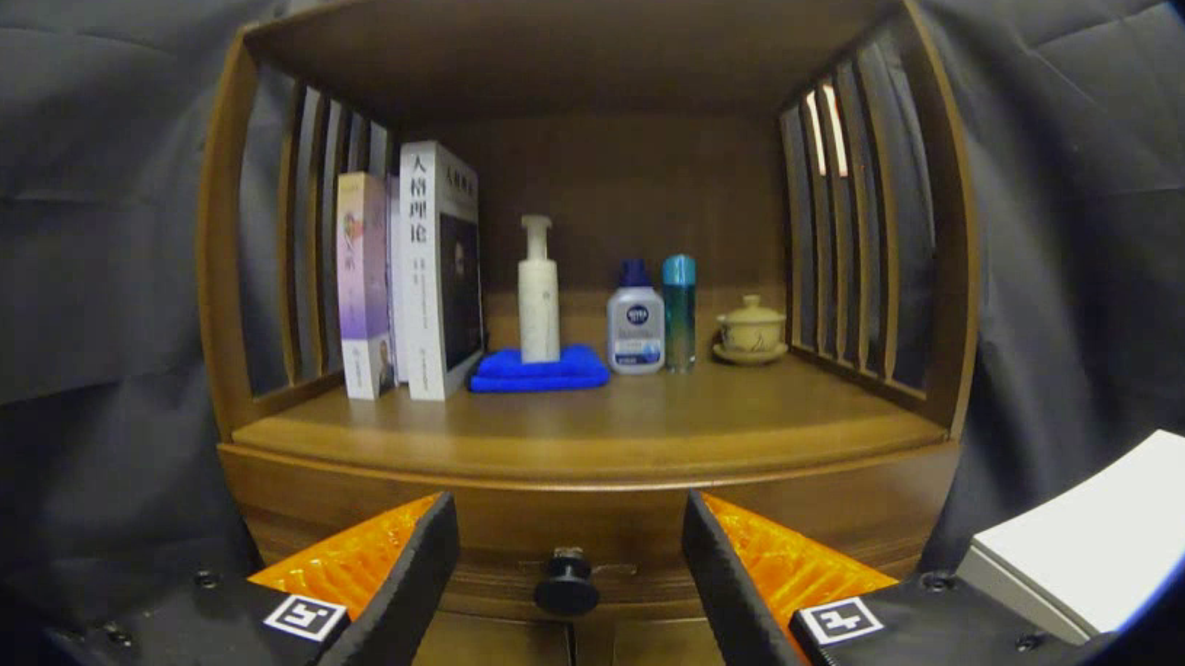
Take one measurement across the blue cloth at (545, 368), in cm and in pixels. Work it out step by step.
Actual span ≈ 12.6 cm
Endpoints: (473, 373), (604, 365)
Apparent span = √((604 − 473)² + (373 − 365)²) = 131 px
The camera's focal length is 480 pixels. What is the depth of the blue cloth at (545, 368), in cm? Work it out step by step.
Depth = focal length × actual span ÷ apparent span = 480 × 12.6 ÷ 131 = 46.2 cm
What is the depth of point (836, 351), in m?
0.45
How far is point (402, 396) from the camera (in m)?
0.42
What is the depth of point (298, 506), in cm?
25.6
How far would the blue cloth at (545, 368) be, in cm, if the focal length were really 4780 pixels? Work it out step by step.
Depth = focal length × actual span ÷ apparent span = 4780 × 12.6 ÷ 131 = 459.8 cm
